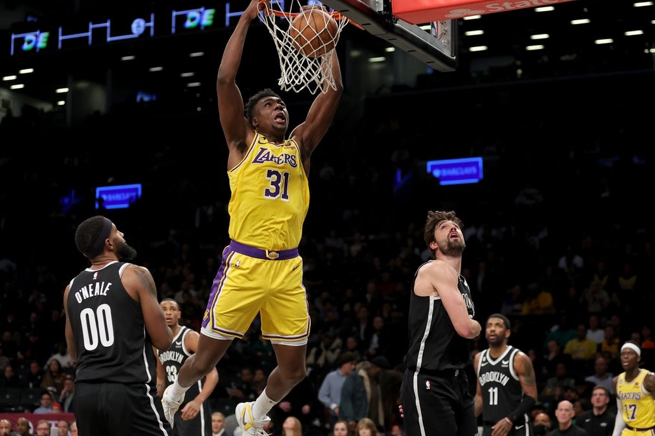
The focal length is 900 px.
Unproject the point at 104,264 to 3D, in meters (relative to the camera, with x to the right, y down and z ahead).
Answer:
(-1.35, 0.28, 5.47)

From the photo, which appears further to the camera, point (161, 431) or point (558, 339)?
point (558, 339)

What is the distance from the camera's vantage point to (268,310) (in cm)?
598

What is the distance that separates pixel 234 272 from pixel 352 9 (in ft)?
6.47

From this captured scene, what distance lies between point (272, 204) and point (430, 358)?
142cm

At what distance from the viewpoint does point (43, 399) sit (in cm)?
1471

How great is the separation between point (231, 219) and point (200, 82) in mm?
23201

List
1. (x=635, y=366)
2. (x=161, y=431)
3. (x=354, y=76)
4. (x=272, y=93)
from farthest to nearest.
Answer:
(x=354, y=76) → (x=635, y=366) → (x=272, y=93) → (x=161, y=431)

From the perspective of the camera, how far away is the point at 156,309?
17.3ft

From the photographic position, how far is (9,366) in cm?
1739

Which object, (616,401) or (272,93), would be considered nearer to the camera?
(272,93)

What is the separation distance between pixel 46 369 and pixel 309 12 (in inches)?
505

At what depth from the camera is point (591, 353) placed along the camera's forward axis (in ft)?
47.2

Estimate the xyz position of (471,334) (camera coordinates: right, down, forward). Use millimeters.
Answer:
(869, 704, 5462)

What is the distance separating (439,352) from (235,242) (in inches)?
59.9

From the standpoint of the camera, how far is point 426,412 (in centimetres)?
557

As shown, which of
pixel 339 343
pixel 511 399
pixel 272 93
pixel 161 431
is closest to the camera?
pixel 161 431

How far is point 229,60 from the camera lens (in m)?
5.86

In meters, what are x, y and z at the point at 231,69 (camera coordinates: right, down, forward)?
(-0.62, -0.96, 5.83)

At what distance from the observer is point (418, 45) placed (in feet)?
22.3

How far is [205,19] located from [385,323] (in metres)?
9.95

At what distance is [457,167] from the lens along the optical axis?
22317 mm

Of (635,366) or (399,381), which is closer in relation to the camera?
(635,366)
